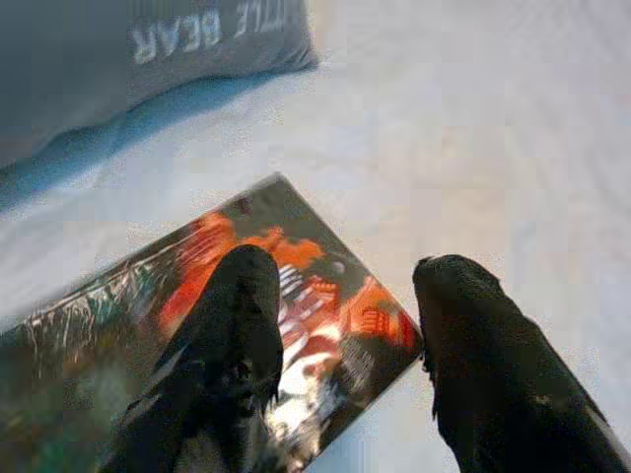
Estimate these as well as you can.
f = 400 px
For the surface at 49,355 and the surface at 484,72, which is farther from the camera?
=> The surface at 484,72
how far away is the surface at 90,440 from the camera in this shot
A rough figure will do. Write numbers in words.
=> Seven inches
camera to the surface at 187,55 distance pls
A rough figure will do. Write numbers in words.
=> Ten inches
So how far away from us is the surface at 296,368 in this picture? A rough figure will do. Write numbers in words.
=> Eight inches
